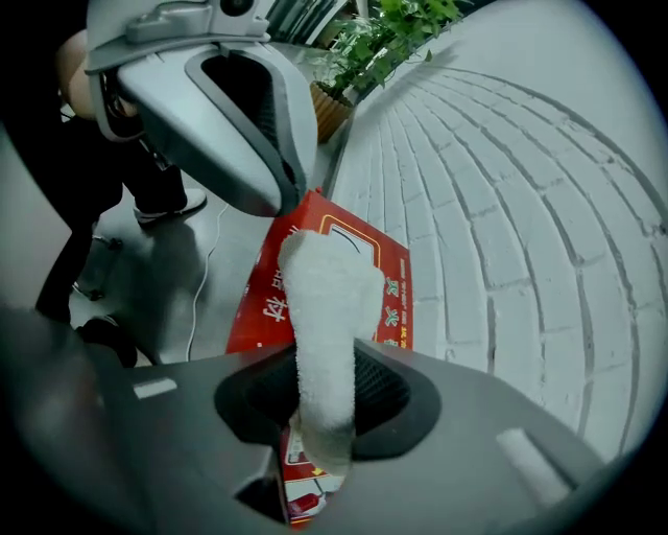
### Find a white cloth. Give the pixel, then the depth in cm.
column 327, row 304, 8.8 cm

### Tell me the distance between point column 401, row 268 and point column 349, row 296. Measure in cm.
13.7 cm

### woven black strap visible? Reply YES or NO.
NO

